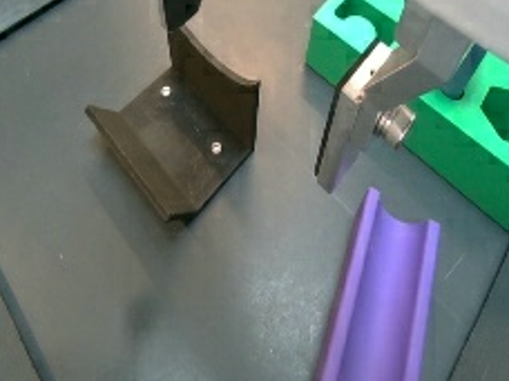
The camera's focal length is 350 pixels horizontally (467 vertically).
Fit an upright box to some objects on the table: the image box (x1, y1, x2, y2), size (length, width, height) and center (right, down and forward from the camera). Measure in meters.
1. black plastic bracket: [87, 29, 259, 221]; [0.118, 0.106, 0.060]; [-0.076, -0.057, 0.312] m

